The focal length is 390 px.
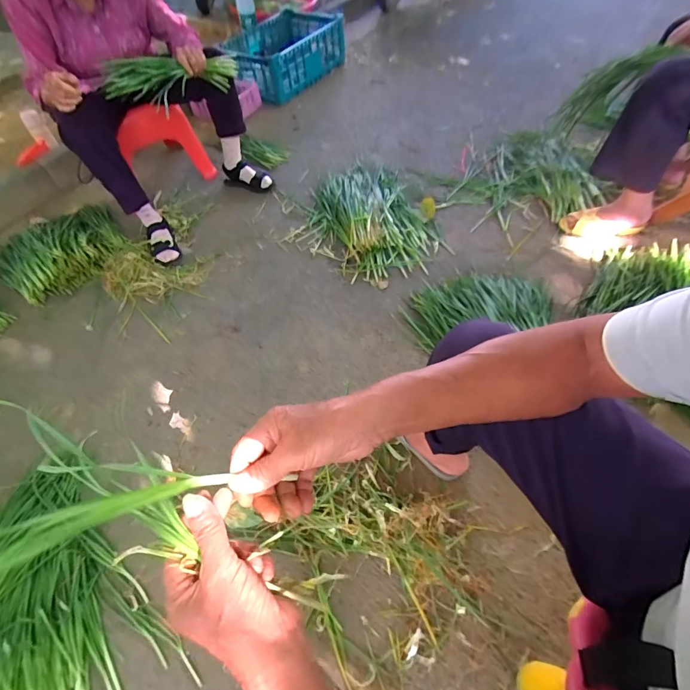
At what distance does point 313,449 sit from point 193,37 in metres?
1.428

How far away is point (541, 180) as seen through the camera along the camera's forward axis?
51.29 inches

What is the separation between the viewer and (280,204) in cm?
142.7

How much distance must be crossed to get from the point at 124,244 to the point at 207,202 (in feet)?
1.162

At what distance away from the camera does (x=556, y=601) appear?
688mm

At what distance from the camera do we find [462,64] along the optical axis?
191.6 centimetres

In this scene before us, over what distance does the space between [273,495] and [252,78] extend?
203.1cm

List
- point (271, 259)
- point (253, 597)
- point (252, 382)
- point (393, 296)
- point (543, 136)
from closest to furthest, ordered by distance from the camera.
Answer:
point (253, 597)
point (252, 382)
point (393, 296)
point (271, 259)
point (543, 136)

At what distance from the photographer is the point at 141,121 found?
1284 mm

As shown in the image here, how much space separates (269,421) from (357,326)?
0.749 meters

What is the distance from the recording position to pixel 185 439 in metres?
0.936

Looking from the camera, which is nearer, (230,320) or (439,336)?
(439,336)

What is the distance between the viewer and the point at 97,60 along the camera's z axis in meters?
1.159

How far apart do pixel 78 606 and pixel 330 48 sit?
237.1 centimetres

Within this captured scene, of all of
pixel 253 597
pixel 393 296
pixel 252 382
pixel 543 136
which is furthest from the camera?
pixel 543 136

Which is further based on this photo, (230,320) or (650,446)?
(230,320)

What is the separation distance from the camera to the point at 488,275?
1.138 meters

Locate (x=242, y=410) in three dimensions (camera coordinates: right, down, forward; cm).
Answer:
(-25.9, 16.5, 97.4)

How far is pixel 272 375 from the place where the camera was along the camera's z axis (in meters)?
1.014

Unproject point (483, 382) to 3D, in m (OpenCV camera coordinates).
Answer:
(0.126, 0.035, 0.352)

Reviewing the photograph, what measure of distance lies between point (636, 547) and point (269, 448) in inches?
16.15

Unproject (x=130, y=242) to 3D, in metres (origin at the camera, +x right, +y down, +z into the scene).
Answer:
(-0.732, -0.349, 1.314)

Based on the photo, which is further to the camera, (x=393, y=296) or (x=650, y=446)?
(x=393, y=296)
